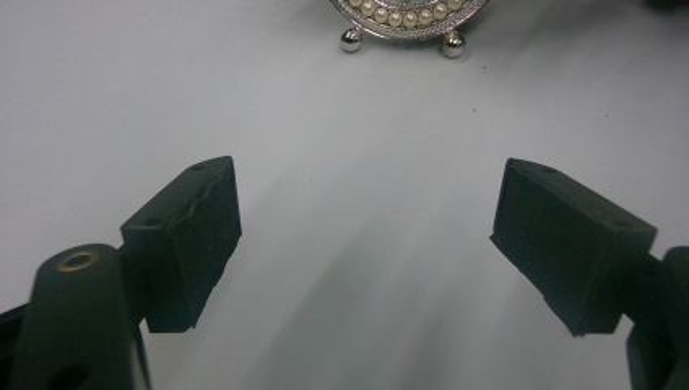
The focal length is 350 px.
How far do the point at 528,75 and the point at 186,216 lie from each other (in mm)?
182

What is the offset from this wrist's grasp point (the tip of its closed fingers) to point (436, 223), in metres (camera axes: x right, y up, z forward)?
(0.031, -0.016, 0.031)

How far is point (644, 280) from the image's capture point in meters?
0.07

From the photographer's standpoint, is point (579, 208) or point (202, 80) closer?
point (579, 208)

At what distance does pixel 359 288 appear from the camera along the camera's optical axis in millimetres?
126

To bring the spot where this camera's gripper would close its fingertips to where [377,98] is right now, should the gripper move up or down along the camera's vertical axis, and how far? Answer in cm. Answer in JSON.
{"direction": "up", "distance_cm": 4.5}

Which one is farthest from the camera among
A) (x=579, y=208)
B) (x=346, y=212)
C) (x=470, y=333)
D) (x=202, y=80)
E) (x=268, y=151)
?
(x=202, y=80)

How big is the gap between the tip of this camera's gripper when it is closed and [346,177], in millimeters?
47

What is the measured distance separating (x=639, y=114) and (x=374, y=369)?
0.543 ft

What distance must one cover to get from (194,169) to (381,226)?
0.07m

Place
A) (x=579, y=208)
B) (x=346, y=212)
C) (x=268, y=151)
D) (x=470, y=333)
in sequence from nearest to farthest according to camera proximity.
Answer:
1. (x=579, y=208)
2. (x=470, y=333)
3. (x=346, y=212)
4. (x=268, y=151)

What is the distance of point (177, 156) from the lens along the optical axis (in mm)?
168

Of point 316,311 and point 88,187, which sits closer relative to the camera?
point 316,311

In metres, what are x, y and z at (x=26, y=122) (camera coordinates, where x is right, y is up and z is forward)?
(-0.172, 0.039, 0.190)

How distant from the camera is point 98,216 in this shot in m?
0.15

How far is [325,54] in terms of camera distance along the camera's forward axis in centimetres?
20.5

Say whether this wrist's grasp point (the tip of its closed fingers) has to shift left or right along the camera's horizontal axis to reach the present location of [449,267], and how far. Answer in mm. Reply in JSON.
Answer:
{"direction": "right", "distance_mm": 33}

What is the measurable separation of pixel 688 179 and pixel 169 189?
0.19 metres

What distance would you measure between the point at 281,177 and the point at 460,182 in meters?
0.08

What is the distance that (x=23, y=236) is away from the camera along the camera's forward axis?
148mm

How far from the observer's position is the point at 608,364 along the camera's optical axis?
0.11 meters

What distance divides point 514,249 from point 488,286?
3.5cm

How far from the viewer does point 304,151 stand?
0.539 ft

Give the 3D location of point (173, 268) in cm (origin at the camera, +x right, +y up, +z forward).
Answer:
(-3.3, -1.4, 6.8)

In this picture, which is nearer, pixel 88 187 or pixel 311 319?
pixel 311 319

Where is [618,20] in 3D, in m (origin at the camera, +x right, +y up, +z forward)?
(0.159, 0.102, 0.204)

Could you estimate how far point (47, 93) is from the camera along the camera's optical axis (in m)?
0.20
